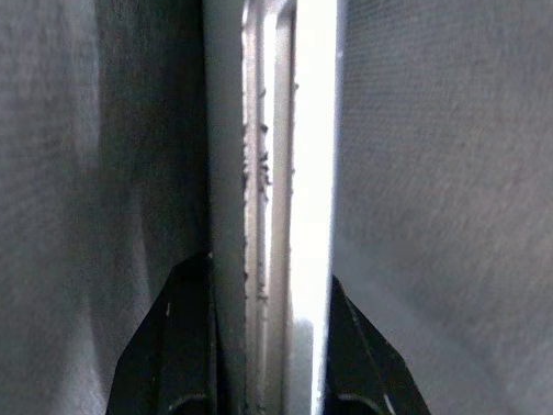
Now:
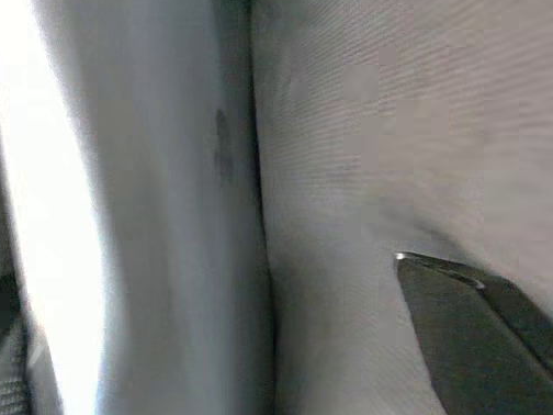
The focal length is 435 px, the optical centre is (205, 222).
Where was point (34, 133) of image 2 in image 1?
out of view
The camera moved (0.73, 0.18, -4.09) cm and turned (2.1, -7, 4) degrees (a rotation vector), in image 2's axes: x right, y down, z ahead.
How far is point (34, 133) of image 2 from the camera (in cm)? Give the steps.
Match in image 1: out of view, so can't triangulate
Depth by eye ≈ 6.6 cm
